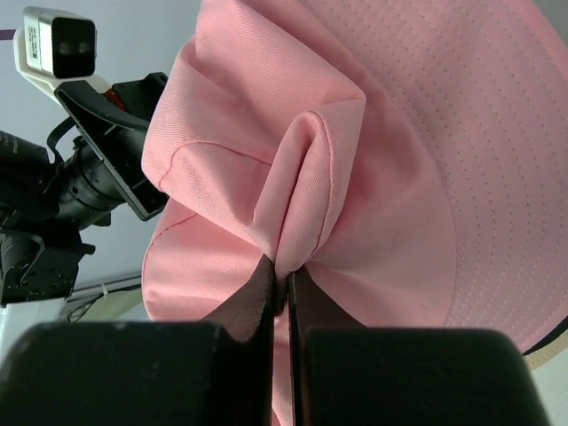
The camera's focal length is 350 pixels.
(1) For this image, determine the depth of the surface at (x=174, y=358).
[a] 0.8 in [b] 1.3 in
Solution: [b]
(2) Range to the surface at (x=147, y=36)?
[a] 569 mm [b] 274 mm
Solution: [a]
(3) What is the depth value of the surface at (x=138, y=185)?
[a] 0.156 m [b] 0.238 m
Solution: [b]
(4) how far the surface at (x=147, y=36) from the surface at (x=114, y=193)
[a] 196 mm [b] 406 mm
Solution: [b]
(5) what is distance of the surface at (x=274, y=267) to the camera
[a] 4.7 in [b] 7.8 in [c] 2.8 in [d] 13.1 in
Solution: [a]
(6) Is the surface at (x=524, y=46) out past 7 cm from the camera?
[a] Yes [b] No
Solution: [a]
